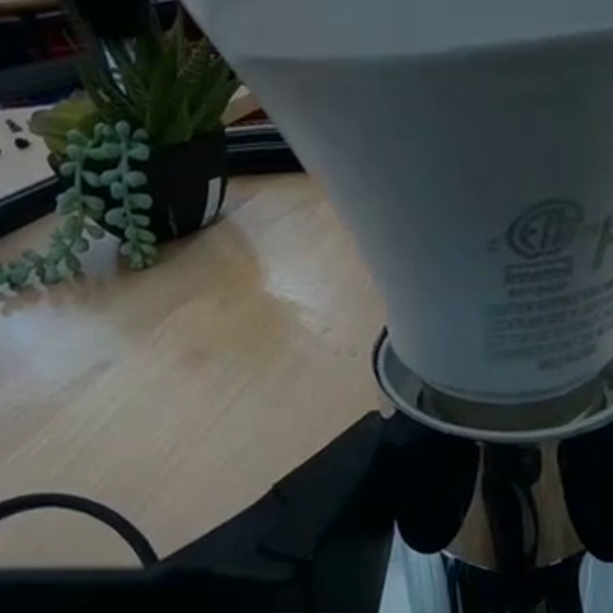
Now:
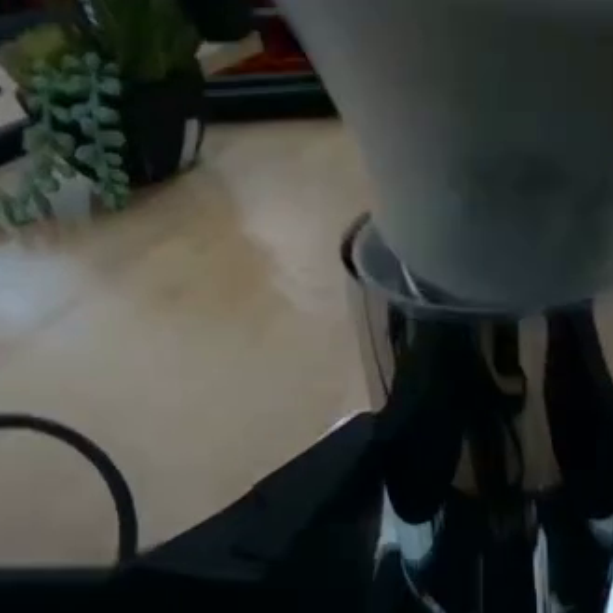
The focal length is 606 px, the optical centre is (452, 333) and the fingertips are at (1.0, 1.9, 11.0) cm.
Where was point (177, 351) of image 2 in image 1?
[204, 413]
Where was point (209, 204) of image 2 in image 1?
[231, 259]
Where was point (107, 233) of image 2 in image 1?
[133, 291]
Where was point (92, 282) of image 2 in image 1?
[120, 343]
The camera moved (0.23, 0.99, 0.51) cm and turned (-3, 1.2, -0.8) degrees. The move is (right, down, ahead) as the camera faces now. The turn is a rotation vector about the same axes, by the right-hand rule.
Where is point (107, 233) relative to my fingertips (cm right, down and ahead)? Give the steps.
In image 1: (133, 291)
Lens distortion: small
Without the rotation = (133, 291) rotated by (3, -1.2, 0.8) degrees = (116, 254)
Parallax in y = 254 - 233 = 21 px
Pixels from centre = 254 - 333 = -79 px
Depth = (focal length · move down - pixels from centre · move ahead) / parallax = (606 · 0.99 - (-79) · 0.51) / 21 = (599.94 - (-40.29)) / 21 = 640.23 / 21 = 30.5 cm
Right of the camera ≈ -17.6 cm
Down from the camera ≈ -5.1 cm
Offset = (right, down, depth) - fingertips = (-17.6, -5.1, 30.5) - (1.0, 1.9, 11.0) = (-18.6, -7.0, 19.5) cm
Between the fingers? no
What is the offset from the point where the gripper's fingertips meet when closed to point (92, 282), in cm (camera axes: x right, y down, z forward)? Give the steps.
In image 1: (120, 343)
Lens distortion: small
Without the rotation = (120, 343) rotated by (3, -1.2, 0.8) degrees = (103, 306)
Parallax in y = 306 - 282 = 24 px
Pixels from centre = 306 - 333 = -27 px
Depth = (focal length · move down - pixels from centre · move ahead) / parallax = (606 · 0.99 - (-27) · 0.51) / 24 = (599.94 - (-13.77)) / 24 = 613.71 / 24 = 25.6 cm
Right of the camera ≈ -15.4 cm
Down from the camera ≈ -2.2 cm
Offset = (right, down, depth) - fingertips = (-15.4, -2.2, 25.6) - (1.0, 1.9, 11.0) = (-16.4, -4.1, 14.6) cm
Between the fingers? no
